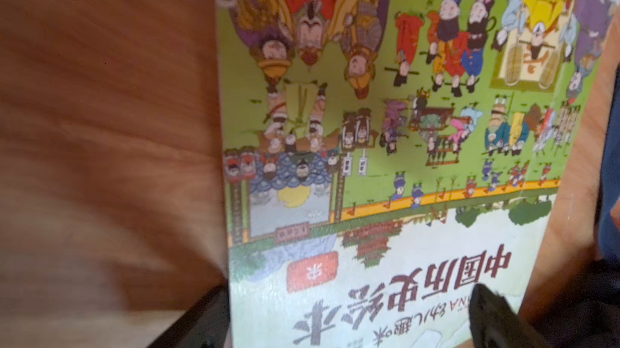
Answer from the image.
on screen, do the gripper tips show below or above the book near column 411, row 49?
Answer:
Below
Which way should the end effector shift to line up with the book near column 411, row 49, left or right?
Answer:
Right
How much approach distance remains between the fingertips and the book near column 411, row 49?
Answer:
Approximately 3.9 centimeters
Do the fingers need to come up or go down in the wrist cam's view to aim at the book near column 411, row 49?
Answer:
Up
